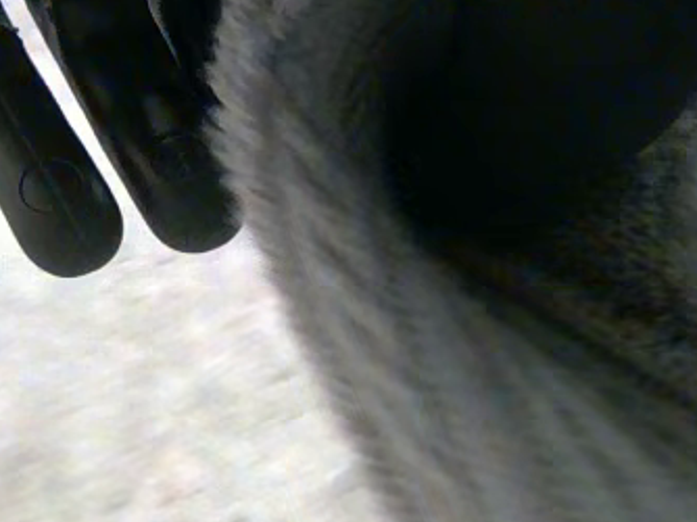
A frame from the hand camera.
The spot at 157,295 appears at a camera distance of seventy-eight centimetres.
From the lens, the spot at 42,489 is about sixty-two centimetres away.
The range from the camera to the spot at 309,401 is seventy-seven centimetres.
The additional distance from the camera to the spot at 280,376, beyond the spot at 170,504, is twelve centimetres.
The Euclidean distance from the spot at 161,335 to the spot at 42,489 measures eighteen centimetres.
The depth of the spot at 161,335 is seventy-five centimetres.
